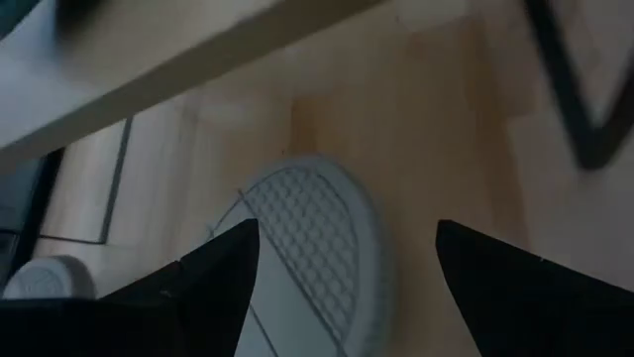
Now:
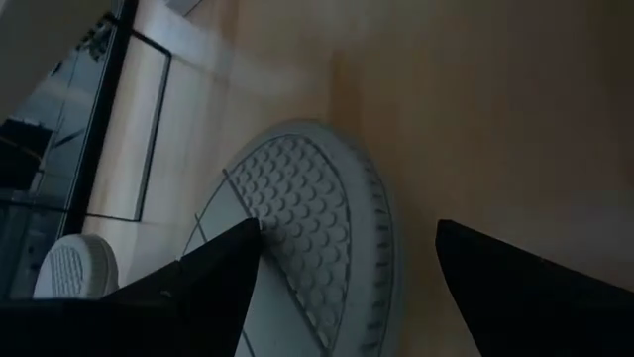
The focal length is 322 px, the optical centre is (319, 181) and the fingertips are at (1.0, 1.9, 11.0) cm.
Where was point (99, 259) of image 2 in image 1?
[79, 275]
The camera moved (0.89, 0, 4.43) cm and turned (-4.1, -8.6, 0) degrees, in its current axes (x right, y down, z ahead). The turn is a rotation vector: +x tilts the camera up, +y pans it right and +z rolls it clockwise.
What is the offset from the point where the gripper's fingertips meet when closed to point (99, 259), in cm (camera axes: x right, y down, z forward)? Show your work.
Match in image 1: (79, 275)
Lens distortion: small
Without the rotation = (79, 275) rotated by (4.1, 8.6, 0) degrees = (150, 243)
Parallax in x = 150 - 99 = 51 px
Pixels from centre = 150 - 319 = -169 px
Depth = (focal length · move right - pixels from centre · move ahead) / parallax = (322 · 0.89 - (-169) · 4.43) / 51 = (286.58 - (-748.67)) / 51 = 1035.25 / 51 = 20.3 cm
Right of the camera ≈ -14.0 cm
Down from the camera ≈ 5.0 cm
From the fingertips = (right, down, depth) - fingertips = (-14.0, 5.0, 20.3) - (1.0, 1.9, 11.0) = (-15.0, 3.1, 9.3) cm
Would closing now pinch that exact spot? no
